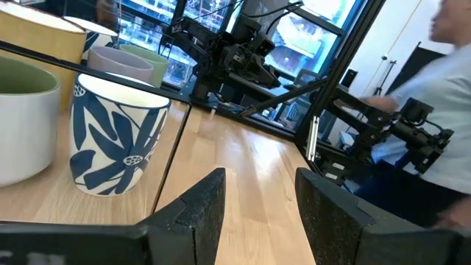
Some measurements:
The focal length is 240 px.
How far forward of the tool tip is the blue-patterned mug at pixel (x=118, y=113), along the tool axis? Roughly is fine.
About 11 centimeters
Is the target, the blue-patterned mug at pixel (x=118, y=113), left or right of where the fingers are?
Left
